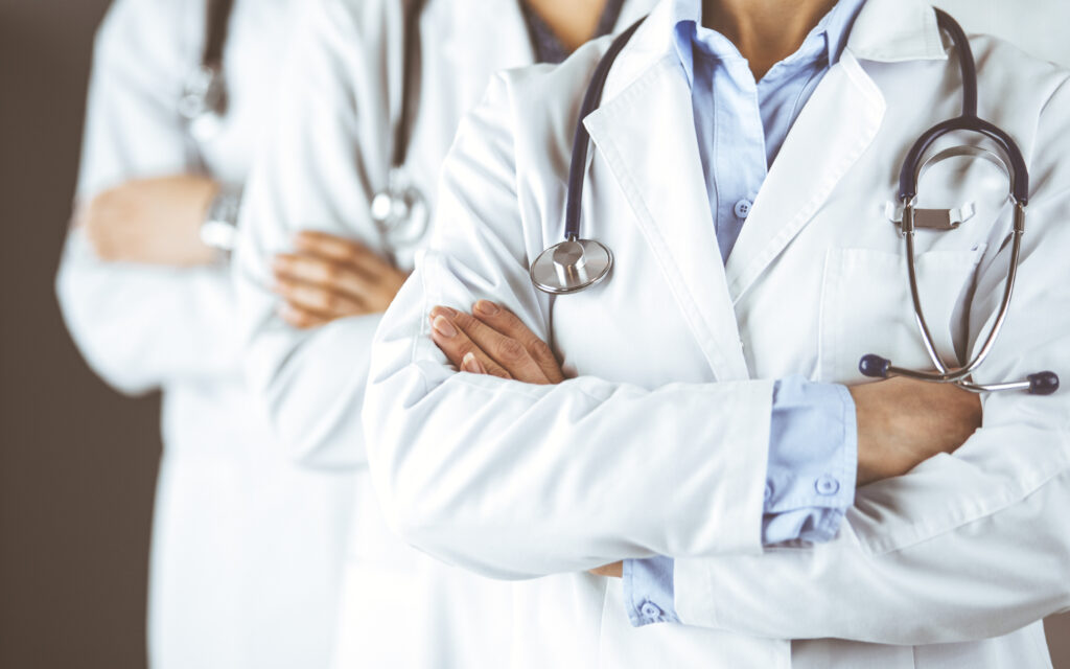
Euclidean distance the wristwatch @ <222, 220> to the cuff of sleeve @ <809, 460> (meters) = 0.704
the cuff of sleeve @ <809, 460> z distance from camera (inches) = 29.1
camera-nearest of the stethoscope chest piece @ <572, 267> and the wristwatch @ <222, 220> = stethoscope chest piece
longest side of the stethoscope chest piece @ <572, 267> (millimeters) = 47
